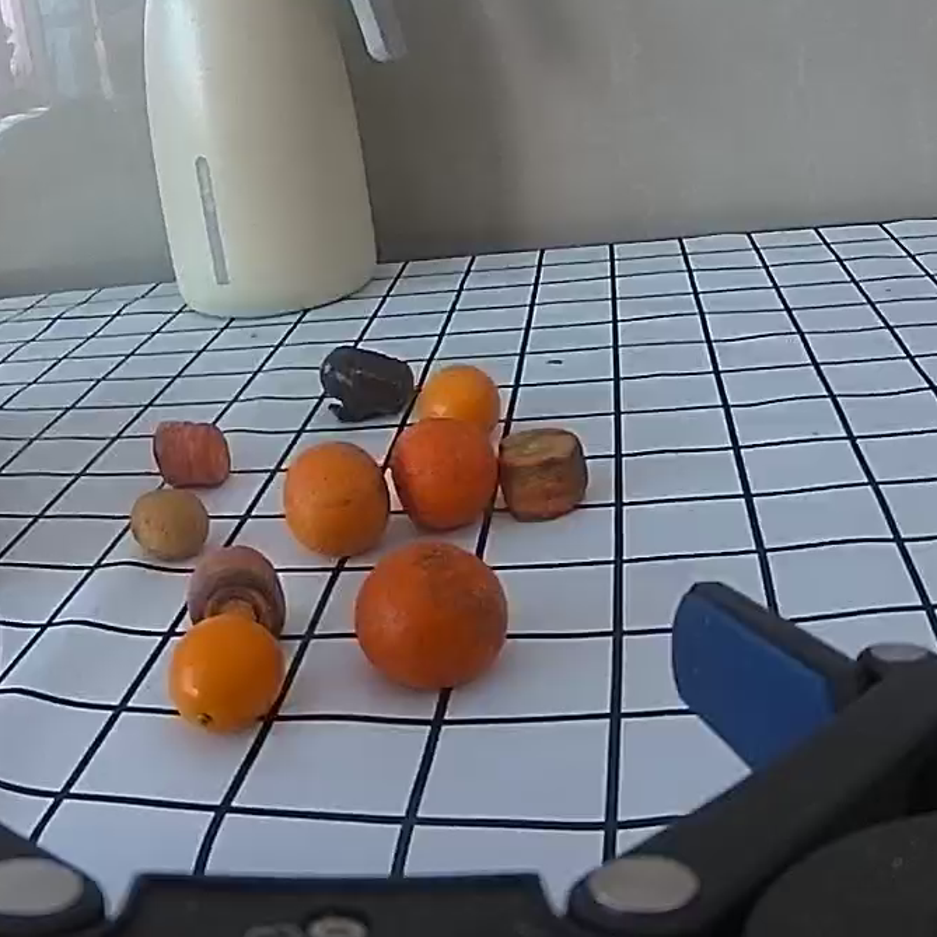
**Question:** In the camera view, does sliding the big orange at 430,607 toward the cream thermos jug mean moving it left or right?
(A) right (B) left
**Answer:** B

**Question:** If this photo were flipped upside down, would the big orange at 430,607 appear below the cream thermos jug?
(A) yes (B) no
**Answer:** B

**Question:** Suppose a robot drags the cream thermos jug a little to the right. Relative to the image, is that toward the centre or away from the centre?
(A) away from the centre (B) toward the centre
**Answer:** B

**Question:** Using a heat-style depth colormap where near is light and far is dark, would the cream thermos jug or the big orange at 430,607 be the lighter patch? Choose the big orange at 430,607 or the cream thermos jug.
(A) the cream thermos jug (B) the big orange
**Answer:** B

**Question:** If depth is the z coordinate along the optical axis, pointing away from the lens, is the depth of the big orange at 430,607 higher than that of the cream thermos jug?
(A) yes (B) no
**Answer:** B

